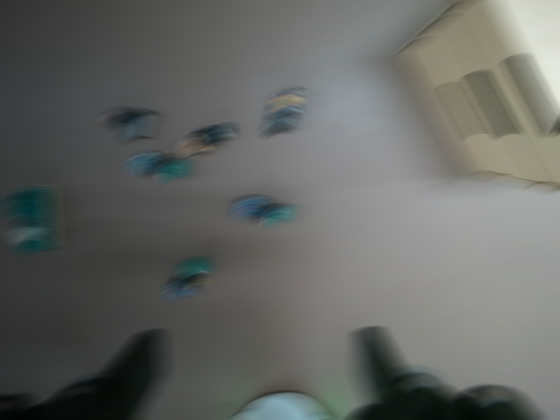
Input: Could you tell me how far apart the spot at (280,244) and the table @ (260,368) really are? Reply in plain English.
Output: Somewhere around 10.6 inches.
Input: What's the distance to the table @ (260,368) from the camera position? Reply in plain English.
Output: 27.0 inches.
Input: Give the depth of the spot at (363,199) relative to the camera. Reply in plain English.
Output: 23.7 inches, roughly.
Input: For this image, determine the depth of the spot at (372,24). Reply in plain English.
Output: 21.4 inches, roughly.
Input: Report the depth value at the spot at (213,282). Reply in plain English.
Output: Its depth is about 25.7 inches.
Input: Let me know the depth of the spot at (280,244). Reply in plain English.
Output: It's 24.8 inches away.
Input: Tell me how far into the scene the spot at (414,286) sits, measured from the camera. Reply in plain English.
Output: 24.8 inches, roughly.
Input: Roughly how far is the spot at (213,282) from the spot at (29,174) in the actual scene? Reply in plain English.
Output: About 15.8 inches apart.
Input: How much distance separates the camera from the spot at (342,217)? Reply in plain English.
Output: Approximately 24.1 inches.
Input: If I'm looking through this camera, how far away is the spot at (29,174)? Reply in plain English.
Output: It's 24.8 inches away.
